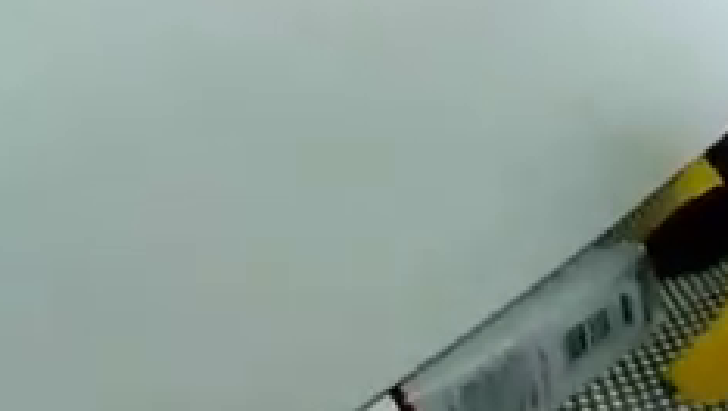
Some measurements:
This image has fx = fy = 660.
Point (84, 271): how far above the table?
about 0 centimetres
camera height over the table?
about 10 centimetres
